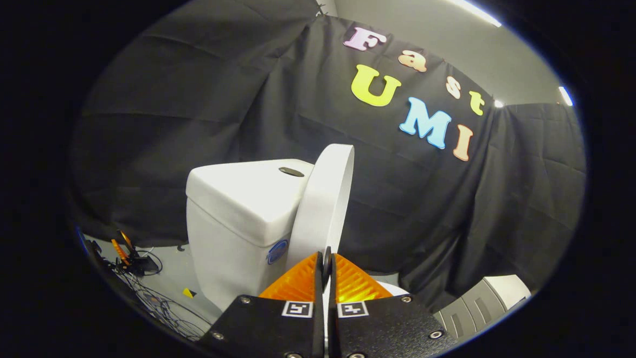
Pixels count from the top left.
1. Is point 405,63 in excess of 200 cm from the lens? True or false?
false
2. What depth does the camera see point 417,92 at? Tell me briefly.
Point 417,92 sits about 94.9 cm away.
3. Does the gap between the lens and point 445,67 exceed 56 cm? True or false?
true
4. From where this photo was taken, how far away is point 464,227? Tell me briefly.
Point 464,227 sits about 90.8 cm away.
5. I'd like the distance from the camera to point 252,114. Tell me briefly.
Close to 92.8 cm.
